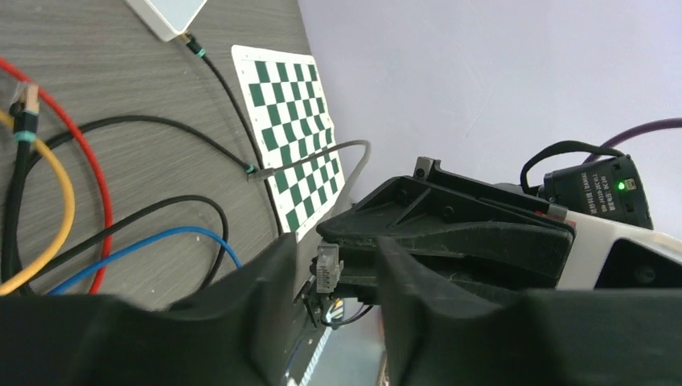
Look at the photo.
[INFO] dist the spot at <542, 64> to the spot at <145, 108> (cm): 75.6
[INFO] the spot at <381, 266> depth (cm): 11.7
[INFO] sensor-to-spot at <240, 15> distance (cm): 55.8
